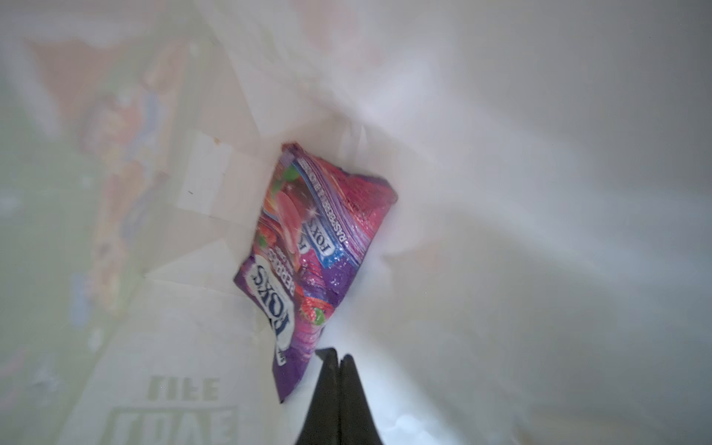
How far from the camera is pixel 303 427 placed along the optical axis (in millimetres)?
61

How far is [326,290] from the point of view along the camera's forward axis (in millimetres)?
142

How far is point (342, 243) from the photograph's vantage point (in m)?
0.139

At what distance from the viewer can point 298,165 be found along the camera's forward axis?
15.5 centimetres

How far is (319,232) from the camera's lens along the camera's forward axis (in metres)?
0.144

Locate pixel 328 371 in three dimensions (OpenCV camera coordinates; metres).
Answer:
(-0.004, 0.044, 0.079)

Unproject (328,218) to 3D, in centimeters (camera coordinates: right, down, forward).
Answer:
(-0.7, -0.2, 14.1)

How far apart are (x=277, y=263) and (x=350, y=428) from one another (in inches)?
4.79

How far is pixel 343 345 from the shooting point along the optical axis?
0.531 ft

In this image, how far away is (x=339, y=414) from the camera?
6.3 cm

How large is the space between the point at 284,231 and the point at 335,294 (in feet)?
0.169

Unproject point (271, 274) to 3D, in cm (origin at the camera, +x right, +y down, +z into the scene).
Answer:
(-4.9, 3.5, 17.6)

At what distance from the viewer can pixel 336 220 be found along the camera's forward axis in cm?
13.9

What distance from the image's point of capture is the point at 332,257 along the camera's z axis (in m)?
0.141
